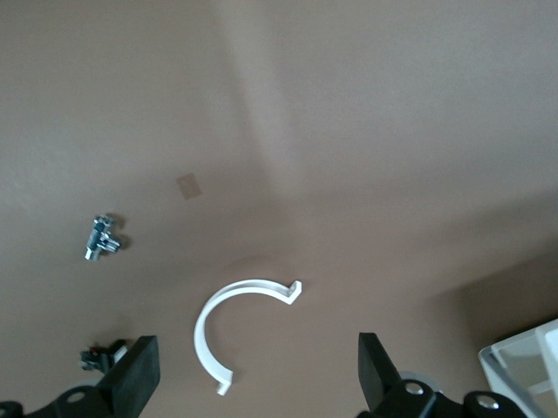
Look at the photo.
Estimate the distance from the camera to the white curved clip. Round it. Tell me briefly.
Roughly 47cm from the viewpoint.

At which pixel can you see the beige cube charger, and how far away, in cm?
I don't see any beige cube charger in this image.

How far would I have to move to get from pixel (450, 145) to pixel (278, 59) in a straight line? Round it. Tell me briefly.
24cm or so.

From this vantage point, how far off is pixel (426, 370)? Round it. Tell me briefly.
Maybe 50cm.

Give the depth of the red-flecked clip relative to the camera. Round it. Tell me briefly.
No red-flecked clip in view, so I can't say.

